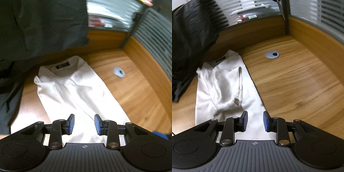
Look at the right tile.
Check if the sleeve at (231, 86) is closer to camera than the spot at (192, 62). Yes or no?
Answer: Yes.
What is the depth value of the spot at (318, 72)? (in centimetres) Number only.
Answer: 31.1
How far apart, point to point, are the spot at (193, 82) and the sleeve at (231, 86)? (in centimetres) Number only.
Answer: 24.7
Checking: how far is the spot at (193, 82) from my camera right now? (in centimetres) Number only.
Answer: 42.7
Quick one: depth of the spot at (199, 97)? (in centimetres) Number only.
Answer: 34.7
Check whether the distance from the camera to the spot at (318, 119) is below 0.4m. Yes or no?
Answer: Yes.
